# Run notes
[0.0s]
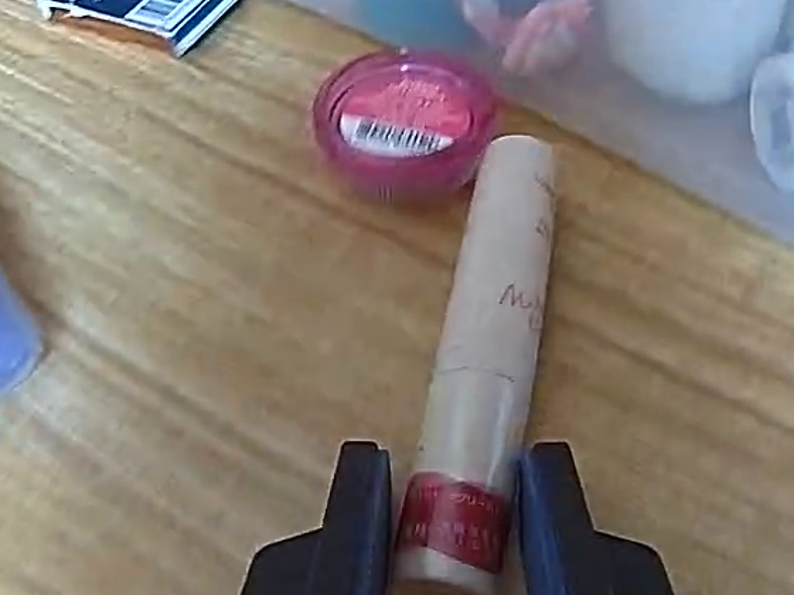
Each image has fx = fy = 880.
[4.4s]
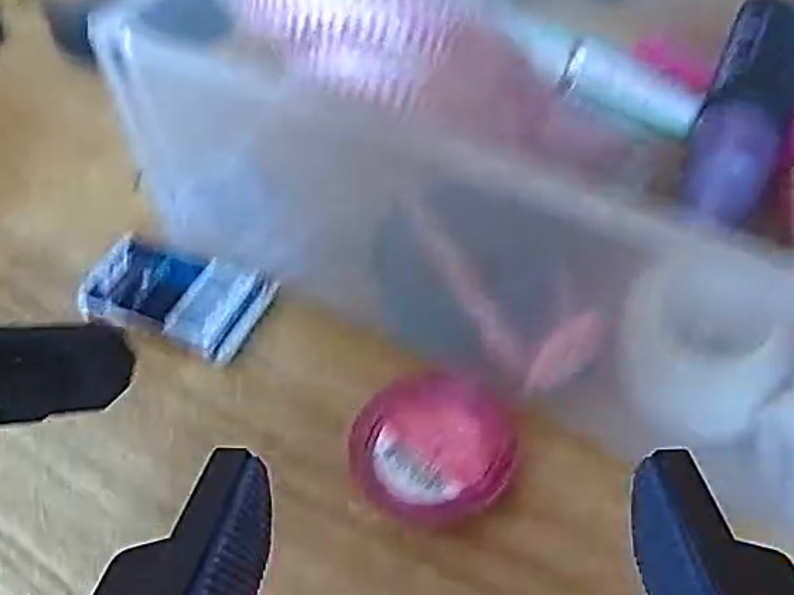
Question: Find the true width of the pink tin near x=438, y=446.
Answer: ~3.8 centimeters.

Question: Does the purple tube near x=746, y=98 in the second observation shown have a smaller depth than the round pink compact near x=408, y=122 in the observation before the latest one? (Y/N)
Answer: N.

